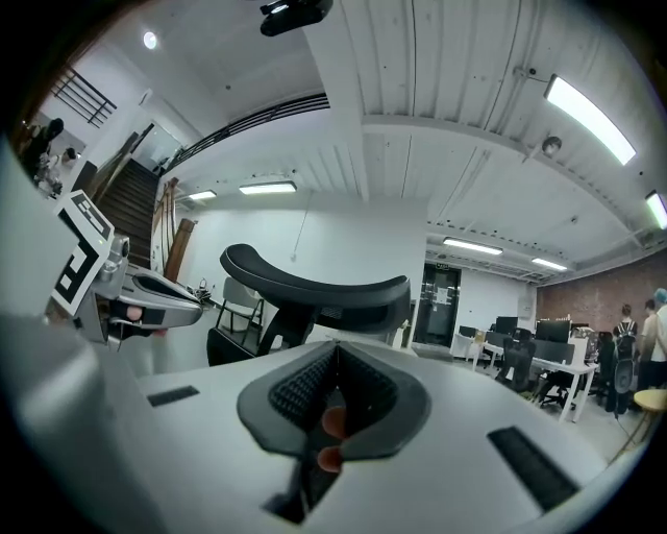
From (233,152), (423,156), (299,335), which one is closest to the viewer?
(299,335)

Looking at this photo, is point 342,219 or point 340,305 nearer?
point 340,305

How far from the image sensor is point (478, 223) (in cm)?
228.2

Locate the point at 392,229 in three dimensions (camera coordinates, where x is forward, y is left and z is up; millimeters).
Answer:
(2248, -830, 528)

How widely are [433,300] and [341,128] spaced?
4.824m

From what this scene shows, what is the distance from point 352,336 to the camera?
1.883 metres

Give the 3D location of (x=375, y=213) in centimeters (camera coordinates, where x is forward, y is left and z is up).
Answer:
(237.7, -61.4, 82.0)

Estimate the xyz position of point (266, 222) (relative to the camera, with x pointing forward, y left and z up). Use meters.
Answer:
(2.841, 1.354, 0.824)

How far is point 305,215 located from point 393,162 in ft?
5.321

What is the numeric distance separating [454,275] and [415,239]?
341.2cm

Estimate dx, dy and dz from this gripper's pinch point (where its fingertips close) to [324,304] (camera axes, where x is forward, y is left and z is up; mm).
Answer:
(49, 5, 14)

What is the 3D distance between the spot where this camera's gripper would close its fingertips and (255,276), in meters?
0.120

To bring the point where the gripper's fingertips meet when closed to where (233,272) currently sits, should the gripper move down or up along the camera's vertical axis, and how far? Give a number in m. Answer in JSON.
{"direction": "up", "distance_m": 0.043}

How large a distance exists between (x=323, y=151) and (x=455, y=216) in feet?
8.015

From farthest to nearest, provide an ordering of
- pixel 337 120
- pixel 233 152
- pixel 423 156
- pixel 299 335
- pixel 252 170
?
pixel 252 170
pixel 233 152
pixel 423 156
pixel 337 120
pixel 299 335

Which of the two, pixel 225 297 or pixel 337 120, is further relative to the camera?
pixel 225 297

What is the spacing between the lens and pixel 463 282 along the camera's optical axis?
3.933 meters

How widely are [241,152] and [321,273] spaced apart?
234.1 centimetres

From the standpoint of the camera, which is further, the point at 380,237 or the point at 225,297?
the point at 380,237

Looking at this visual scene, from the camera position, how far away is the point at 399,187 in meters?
2.178

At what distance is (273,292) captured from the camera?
168 millimetres

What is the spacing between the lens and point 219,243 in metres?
3.058

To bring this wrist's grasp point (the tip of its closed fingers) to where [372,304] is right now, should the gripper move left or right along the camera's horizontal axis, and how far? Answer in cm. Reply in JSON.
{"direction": "right", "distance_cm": 4.4}

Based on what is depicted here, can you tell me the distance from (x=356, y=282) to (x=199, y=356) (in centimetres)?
204.5

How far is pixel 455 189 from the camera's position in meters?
1.818

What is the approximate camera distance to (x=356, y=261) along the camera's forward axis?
225.2cm

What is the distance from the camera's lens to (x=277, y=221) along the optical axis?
2.777 meters
